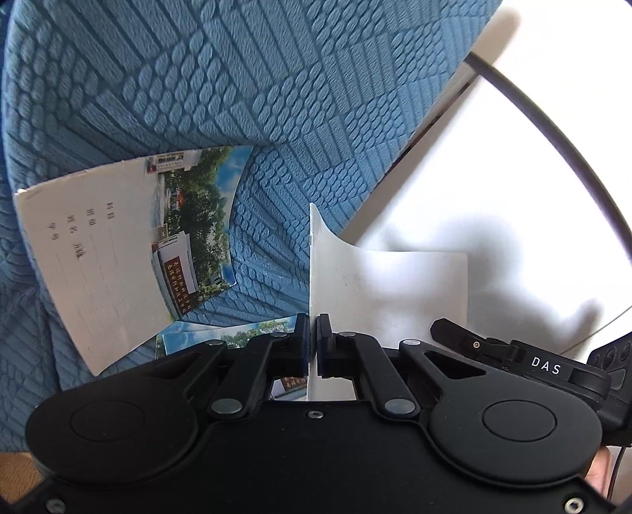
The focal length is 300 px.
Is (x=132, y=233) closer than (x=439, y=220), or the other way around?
(x=132, y=233)

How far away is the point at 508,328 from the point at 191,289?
0.383m

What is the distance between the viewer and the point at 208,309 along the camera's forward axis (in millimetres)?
272

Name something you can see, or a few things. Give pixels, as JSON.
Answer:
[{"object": "white booklet", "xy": [379, 289]}]

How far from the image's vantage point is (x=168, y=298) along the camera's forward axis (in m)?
0.238

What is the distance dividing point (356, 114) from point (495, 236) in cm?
23.9

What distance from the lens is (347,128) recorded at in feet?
0.824

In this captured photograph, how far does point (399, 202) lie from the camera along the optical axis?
0.440 metres

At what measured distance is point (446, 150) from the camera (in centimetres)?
36.8

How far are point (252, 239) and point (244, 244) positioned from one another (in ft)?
0.037

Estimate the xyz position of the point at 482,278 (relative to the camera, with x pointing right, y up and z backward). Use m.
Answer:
(0.223, -0.043, -0.347)

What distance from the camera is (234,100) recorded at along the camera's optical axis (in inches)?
6.74

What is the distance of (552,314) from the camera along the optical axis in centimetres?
26.7

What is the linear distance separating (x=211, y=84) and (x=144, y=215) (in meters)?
0.105

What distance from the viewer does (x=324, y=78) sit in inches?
7.59

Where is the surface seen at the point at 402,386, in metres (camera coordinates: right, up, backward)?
(0.022, -0.035, -0.066)

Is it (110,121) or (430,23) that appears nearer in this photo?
(110,121)

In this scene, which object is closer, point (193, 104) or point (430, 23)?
point (193, 104)
